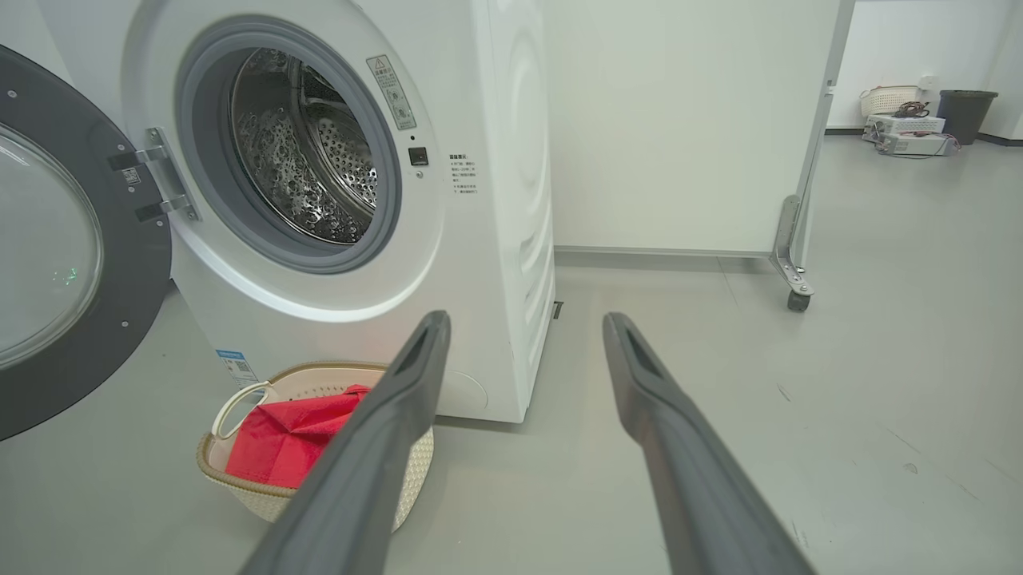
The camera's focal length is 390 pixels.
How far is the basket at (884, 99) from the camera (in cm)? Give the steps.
Real size ≈ 36.9 cm
Endpoints: (861, 103), (919, 94)
Apparent size = √((919 − 861)² + (103 − 94)²) = 59 px
Depth = focal length × real size ÷ apparent size = 390 × 36.9 ÷ 59 = 243.9 cm
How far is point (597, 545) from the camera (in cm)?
54.2
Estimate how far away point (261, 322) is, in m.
0.691
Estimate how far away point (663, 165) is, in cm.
101.9
